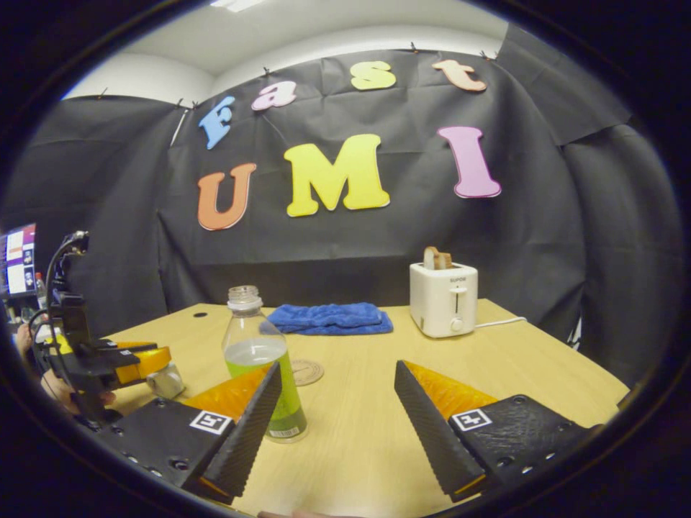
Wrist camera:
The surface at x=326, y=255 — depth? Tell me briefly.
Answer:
Looks like 74.0 centimetres.
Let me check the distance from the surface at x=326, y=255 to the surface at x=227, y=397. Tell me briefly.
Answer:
Straight line: 66.0 centimetres.
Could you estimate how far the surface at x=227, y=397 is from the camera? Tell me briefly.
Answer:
Roughly 8.6 centimetres from the viewpoint.
